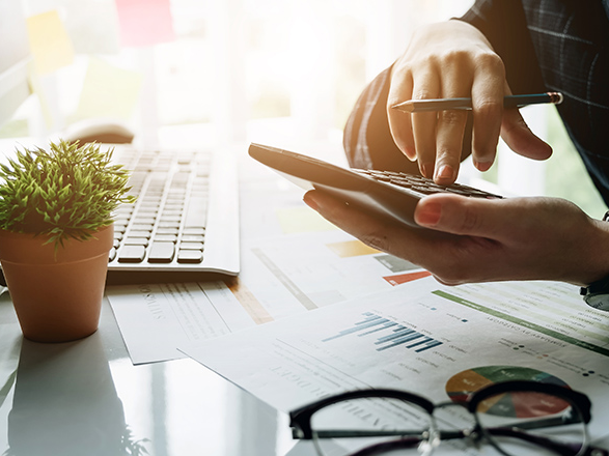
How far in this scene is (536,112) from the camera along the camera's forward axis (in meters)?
2.21

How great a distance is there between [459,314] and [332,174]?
0.19 meters

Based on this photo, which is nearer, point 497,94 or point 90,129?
point 497,94

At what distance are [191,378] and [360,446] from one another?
149mm

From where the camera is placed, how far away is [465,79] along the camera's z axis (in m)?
0.70

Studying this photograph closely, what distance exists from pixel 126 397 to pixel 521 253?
32cm

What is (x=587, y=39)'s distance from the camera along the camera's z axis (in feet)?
3.02

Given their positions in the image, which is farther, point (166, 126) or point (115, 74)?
point (166, 126)

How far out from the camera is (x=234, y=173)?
102 centimetres

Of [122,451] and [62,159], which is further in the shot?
[62,159]

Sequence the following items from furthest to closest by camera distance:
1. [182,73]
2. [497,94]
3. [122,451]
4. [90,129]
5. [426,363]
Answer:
[182,73] → [90,129] → [497,94] → [426,363] → [122,451]

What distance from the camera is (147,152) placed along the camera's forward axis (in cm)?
108

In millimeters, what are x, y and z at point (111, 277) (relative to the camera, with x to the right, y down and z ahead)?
(-195, 50, 623)

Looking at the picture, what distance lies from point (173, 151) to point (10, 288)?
0.63 meters

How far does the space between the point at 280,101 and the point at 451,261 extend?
7.31 ft

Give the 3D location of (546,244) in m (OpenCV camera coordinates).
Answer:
(0.19, 0.01, 0.49)

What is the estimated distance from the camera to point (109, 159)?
0.52 meters

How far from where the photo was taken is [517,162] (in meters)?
2.31

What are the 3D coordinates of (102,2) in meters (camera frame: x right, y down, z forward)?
(-0.61, -0.68, 1.87)

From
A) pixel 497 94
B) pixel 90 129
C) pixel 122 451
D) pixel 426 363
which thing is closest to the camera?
pixel 122 451

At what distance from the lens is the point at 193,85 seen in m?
2.14

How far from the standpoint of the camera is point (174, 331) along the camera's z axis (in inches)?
20.7

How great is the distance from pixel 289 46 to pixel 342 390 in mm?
1955
